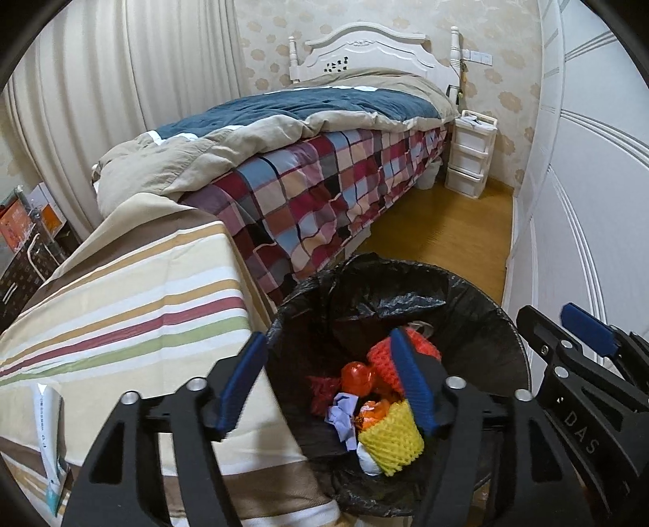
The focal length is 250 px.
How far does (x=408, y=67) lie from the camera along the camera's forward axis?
130.3 cm

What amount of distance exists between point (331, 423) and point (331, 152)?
1.878 feet

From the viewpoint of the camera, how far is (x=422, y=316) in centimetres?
28.6

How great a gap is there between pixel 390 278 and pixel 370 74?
1.781 meters

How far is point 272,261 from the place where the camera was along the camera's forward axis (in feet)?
1.757

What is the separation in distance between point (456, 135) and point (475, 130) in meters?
0.147

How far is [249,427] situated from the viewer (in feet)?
0.367

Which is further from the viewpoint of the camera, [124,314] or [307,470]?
[124,314]

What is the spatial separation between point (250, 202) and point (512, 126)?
1885 millimetres

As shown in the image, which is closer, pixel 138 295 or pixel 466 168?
pixel 138 295

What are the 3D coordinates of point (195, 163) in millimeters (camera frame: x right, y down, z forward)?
(-215, -180, 341)

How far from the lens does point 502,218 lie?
128.9 cm

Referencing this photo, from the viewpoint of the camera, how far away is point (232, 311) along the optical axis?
0.168 metres

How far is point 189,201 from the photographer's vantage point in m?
0.355

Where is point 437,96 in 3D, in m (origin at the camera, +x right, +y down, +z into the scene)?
(0.683, -1.073, 1.126)

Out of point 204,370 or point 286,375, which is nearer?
point 204,370

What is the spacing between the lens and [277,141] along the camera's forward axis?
0.444 m

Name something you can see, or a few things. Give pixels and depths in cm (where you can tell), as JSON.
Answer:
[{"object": "orange foam net", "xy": [379, 353]}, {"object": "white packet", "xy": [49, 438]}, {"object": "crumpled purple paper", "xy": [343, 416], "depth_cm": 24.6}, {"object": "yellow foam net", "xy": [392, 442]}, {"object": "black bag", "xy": [479, 300], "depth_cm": 25.0}, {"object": "striped cloth", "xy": [134, 300], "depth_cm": 18.0}]
